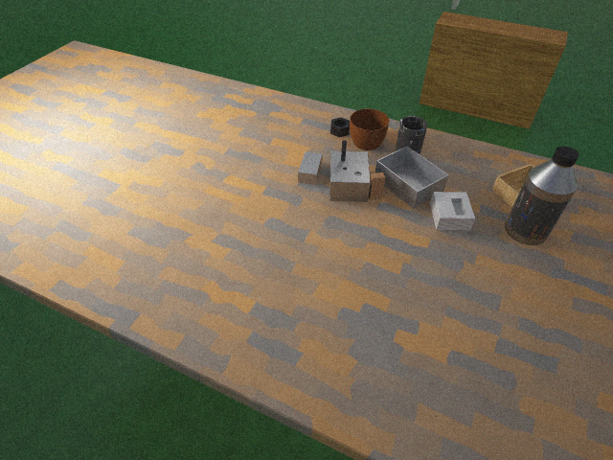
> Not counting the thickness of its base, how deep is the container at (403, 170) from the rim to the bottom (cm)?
3.8
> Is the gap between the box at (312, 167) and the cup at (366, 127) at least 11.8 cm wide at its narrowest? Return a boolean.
false
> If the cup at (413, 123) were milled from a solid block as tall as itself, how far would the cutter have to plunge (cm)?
6.5
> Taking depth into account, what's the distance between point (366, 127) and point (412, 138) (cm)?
12.7
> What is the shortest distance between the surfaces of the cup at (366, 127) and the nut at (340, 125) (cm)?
0.8
